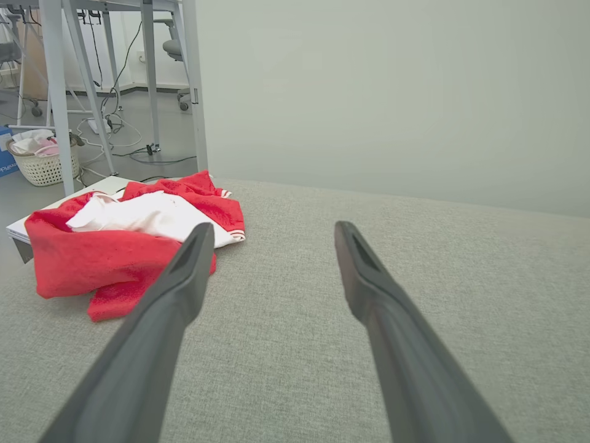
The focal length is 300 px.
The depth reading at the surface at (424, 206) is 44.8 cm.
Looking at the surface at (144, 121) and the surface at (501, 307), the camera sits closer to the surface at (501, 307).
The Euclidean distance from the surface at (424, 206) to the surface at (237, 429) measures 37.4 cm.
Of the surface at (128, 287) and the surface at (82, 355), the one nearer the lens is the surface at (82, 355).
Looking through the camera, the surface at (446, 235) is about 37.5 cm away.
